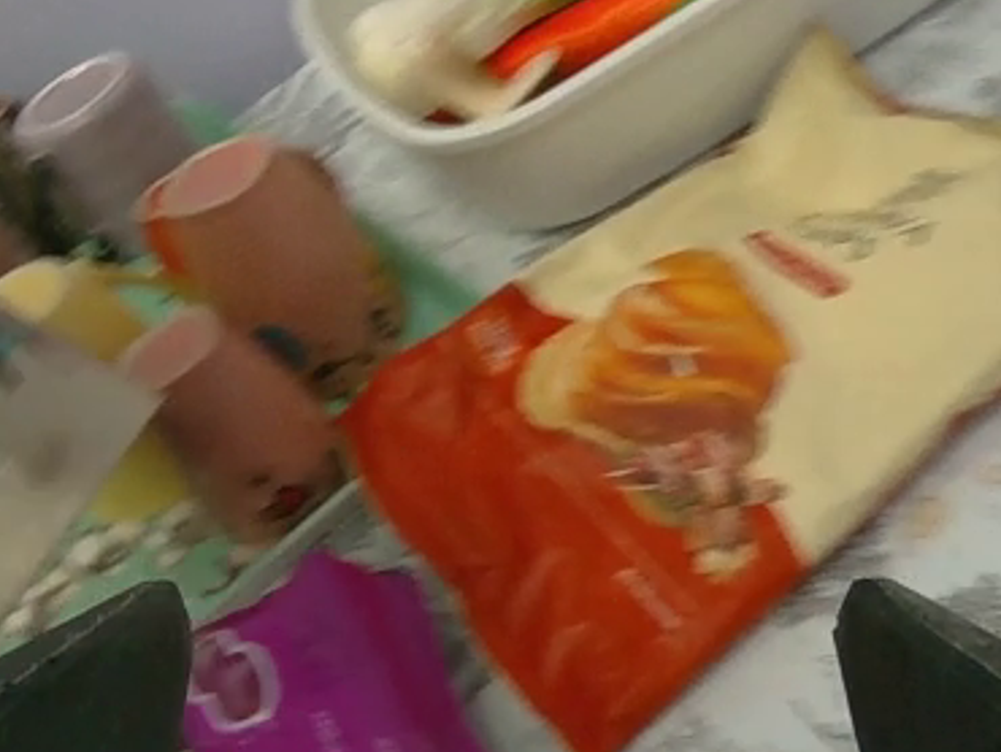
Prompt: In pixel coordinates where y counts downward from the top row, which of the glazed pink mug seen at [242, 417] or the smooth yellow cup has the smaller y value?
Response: the smooth yellow cup

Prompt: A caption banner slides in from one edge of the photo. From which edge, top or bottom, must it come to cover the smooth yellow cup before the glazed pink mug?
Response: top

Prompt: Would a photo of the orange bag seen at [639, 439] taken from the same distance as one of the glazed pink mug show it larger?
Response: yes

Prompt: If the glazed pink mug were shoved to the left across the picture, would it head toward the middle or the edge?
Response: the edge

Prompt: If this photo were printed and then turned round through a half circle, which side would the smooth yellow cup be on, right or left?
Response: right

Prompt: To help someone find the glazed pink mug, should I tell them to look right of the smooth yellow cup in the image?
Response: yes

